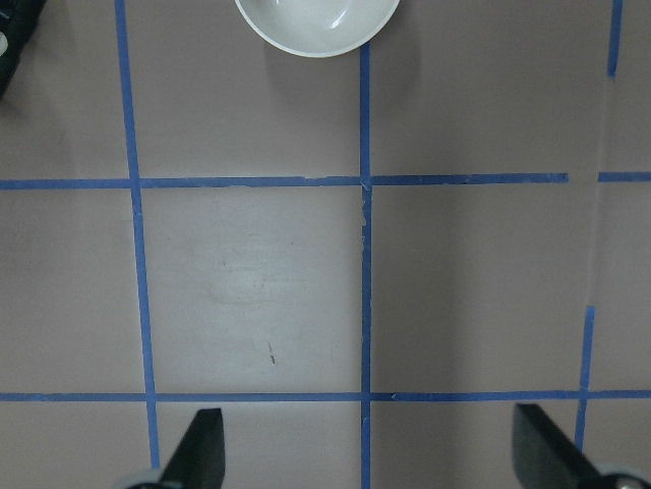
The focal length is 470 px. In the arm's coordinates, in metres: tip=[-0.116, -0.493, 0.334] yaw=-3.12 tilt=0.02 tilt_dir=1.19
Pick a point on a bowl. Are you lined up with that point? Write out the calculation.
Bowl: at (306, 28)
Going straight down, the gripper lands at: (344, 257)
Gap right in the picture ~ -0.033 m
Gap up in the picture ~ 0.230 m
Picture right, in the arm's axes = (cos(yaw), sin(yaw)) = (cos(-3.12), sin(-3.12)) = (-1.000, -0.022)
Picture up, in the arm's axes = (-sin(yaw), cos(yaw)) = (0.022, -1.000)
Move = gap right * picture right + gap up * picture up = -0.033 * (-1.000, -0.022) + 0.230 * (0.022, -1.000) = (0.038, -0.229) m
New position = tip + move = (-0.116, -0.493) + (0.038, -0.229) = (-0.078, -0.722) m
Length of the move = sqrt(0.038**2 + (-0.229)**2) = 0.232 m
Lined up (within 0.02 m)? 0.232 >= 0.02, so no
